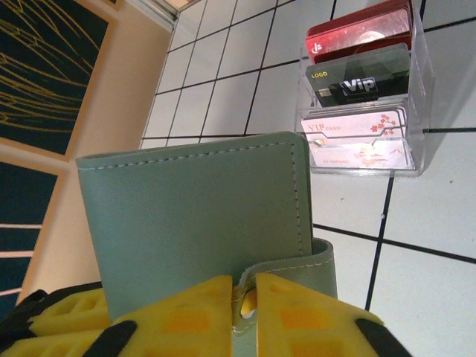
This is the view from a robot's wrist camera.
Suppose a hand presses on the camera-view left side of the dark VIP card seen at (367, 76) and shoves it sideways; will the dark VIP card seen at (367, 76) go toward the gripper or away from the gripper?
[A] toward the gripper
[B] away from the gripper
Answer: B
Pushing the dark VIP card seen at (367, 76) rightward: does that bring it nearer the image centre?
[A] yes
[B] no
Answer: B
